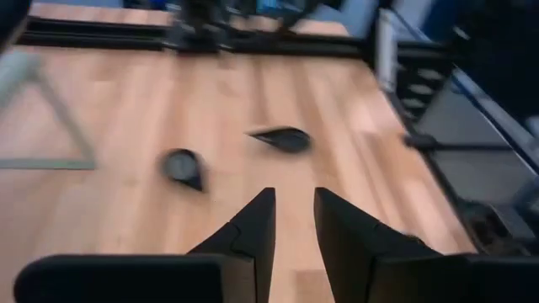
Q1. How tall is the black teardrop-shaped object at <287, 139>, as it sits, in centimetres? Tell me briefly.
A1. I'd say 1.7 centimetres.

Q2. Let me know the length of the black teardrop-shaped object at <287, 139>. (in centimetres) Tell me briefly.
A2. Estimated 7.6 centimetres.

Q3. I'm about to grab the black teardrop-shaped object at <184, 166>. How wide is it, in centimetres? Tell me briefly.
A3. I'd estimate 5.1 centimetres.

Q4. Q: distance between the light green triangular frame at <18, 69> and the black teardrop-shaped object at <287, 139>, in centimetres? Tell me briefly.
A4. Somewhere around 29.7 centimetres.

